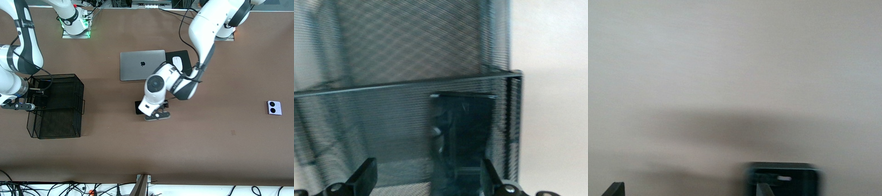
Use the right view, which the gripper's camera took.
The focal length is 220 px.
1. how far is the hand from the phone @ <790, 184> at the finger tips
approximately 0.097 m
